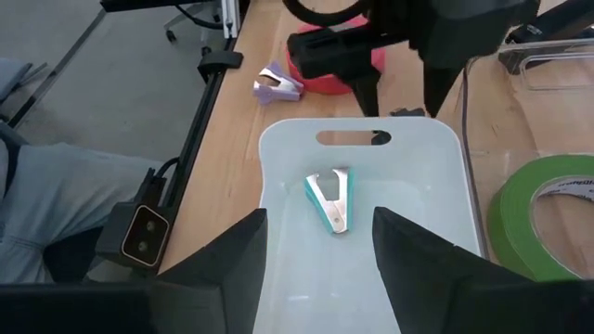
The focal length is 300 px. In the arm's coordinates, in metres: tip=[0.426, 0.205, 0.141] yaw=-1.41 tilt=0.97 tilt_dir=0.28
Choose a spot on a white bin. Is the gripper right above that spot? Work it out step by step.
White bin: pixel (325, 297)
Going straight down, the gripper lands at: (342, 300)
Gap right in the image ≈ -0.013 m
Gap up in the image ≈ 0.002 m
Image right, in the arm's axes = (cos(yaw), sin(yaw)) = (cos(-1.41), sin(-1.41)) = (0.160, -0.987)
Image up, in the arm's axes = (-sin(yaw), cos(yaw)) = (0.987, 0.160)
Move = gap right * image right + gap up * image up = -0.013 * (0.160, -0.987) + 0.002 * (0.987, 0.160) = (0.000, 0.013) m
Goal = tip + move = (0.426, 0.205) + (0.000, 0.013) = (0.426, 0.218) m
Distance to move = sqrt(0.000^2 + 0.013^2) = 0.013 m
Lined up (within 0.02 m)? 0.013 < 0.02, so yes
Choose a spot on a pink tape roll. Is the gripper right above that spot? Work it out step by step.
Pink tape roll: pixel (327, 84)
Going straight down, the gripper lands at: (342, 300)
Gap right in the image ≈ 0.004 m
Gap up in the image ≈ 0.222 m
Image right, in the arm's axes = (cos(yaw), sin(yaw)) = (cos(-1.41), sin(-1.41)) = (0.160, -0.987)
Image up, in the arm's axes = (-sin(yaw), cos(yaw)) = (0.987, 0.160)
Move = gap right * image right + gap up * image up = 0.004 * (0.160, -0.987) + 0.222 * (0.987, 0.160) = (0.220, 0.032) m
Goal = tip + move = (0.426, 0.205) + (0.220, 0.032) = (0.646, 0.237) m
Distance to move = sqrt(0.220^2 + 0.032^2) = 0.222 m
Lined up (within 0.02 m)? 0.222 >= 0.02, so no
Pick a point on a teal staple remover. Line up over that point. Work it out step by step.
Teal staple remover: pixel (335, 210)
Going straight down, the gripper lands at: (342, 300)
Gap right in the image ≈ 0.001 m
Gap up in the image ≈ 0.068 m
Image right, in the arm's axes = (cos(yaw), sin(yaw)) = (cos(-1.41), sin(-1.41)) = (0.160, -0.987)
Image up, in the arm's axes = (-sin(yaw), cos(yaw)) = (0.987, 0.160)
Move = gap right * image right + gap up * image up = 0.001 * (0.160, -0.987) + 0.068 * (0.987, 0.160) = (0.067, 0.010) m
Goal = tip + move = (0.426, 0.205) + (0.067, 0.010) = (0.493, 0.215) m
Distance to move = sqrt(0.067^2 + 0.010^2) = 0.068 m
Lined up to begin with (within 0.02 m)? 0.068 >= 0.02, so no
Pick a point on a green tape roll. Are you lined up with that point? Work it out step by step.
Green tape roll: pixel (560, 174)
Going straight down, the gripper lands at: (342, 300)
Gap right in the image ≈ 0.173 m
Gap up in the image ≈ 0.078 m
Image right, in the arm's axes = (cos(yaw), sin(yaw)) = (cos(-1.41), sin(-1.41)) = (0.160, -0.987)
Image up, in the arm's axes = (-sin(yaw), cos(yaw)) = (0.987, 0.160)
Move = gap right * image right + gap up * image up = 0.173 * (0.160, -0.987) + 0.078 * (0.987, 0.160) = (0.105, -0.158) m
Goal = tip + move = (0.426, 0.205) + (0.105, -0.158) = (0.531, 0.047) m
Distance to move = sqrt(0.105^2 + (-0.158)^2) = 0.190 m
Lined up (within 0.02 m)? 0.190 >= 0.02, so no
